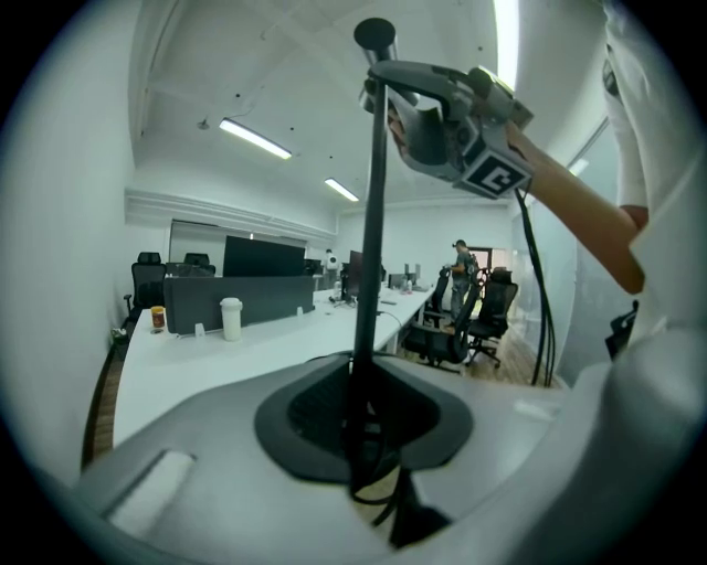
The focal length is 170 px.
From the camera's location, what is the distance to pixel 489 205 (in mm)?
3805

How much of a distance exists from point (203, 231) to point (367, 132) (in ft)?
12.998

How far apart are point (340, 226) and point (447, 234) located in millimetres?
3681

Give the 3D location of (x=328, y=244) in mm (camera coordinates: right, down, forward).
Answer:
(-978, -1257, 6232)

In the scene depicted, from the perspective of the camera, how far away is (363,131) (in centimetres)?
260.2

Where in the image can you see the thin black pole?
(369, 242)

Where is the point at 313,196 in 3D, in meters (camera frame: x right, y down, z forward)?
(-1.403, -2.749, 5.287)

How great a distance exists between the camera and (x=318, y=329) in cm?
90.8

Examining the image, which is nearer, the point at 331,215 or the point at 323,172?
the point at 323,172

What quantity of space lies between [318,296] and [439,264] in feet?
12.912

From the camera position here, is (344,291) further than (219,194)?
No

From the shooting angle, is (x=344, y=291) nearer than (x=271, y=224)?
Yes

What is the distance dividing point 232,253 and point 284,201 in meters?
4.259

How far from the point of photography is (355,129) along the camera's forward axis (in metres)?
2.544

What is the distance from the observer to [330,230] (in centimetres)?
641.7

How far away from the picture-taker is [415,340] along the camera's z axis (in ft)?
5.002

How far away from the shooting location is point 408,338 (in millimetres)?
1569

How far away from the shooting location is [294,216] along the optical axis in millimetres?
4756
